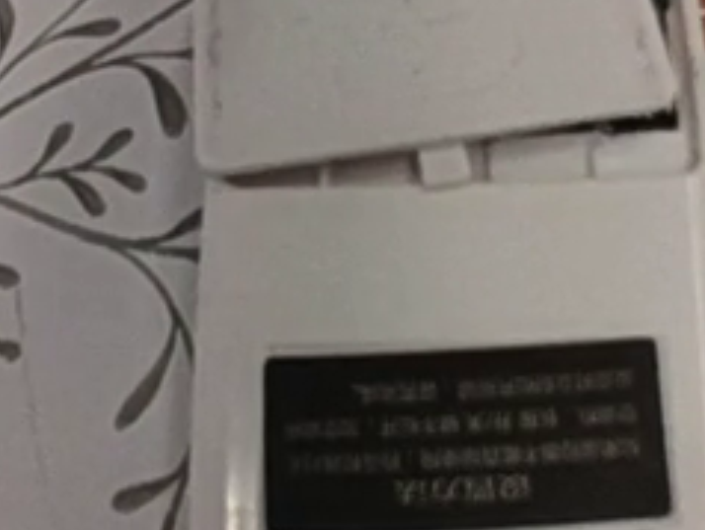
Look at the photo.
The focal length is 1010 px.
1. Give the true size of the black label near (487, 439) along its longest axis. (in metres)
About 0.037 metres.
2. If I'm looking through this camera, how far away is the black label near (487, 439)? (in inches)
About 3.5 inches.
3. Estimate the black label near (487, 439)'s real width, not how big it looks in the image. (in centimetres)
About 1.6 centimetres.
